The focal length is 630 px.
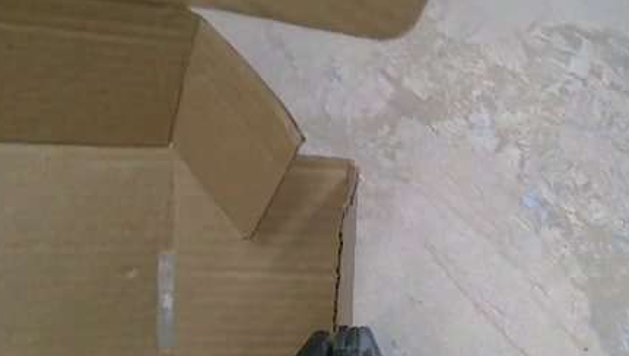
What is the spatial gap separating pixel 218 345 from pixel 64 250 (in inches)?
1.99

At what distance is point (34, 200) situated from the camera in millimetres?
179

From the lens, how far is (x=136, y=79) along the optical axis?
6.46 inches

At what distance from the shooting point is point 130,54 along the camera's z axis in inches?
6.16

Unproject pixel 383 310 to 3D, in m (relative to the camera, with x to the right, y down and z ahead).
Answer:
(0.026, 0.049, 0.230)

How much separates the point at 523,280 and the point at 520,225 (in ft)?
0.099

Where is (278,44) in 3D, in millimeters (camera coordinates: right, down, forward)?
(-18, -68, 336)

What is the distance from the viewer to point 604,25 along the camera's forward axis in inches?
15.37

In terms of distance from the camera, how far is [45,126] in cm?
17.3

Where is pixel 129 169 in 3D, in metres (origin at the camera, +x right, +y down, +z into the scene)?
(-0.052, -0.002, 0.187)

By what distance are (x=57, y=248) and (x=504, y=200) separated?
18.3 centimetres

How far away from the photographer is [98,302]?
0.183 meters

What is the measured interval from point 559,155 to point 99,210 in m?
0.216

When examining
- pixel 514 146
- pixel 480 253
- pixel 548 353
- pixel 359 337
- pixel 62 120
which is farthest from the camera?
pixel 514 146

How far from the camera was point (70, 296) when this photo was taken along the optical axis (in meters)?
0.181

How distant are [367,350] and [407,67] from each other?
22.9cm

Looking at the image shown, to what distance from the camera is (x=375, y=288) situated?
9.31 inches

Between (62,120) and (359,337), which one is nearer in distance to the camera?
(359,337)

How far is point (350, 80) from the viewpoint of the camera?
0.322 metres

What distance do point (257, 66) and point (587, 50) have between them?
197 millimetres

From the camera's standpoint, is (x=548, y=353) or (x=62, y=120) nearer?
(x=62, y=120)

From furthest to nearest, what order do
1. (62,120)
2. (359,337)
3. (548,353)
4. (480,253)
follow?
(480,253)
(548,353)
(62,120)
(359,337)

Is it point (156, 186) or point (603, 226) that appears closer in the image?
point (156, 186)
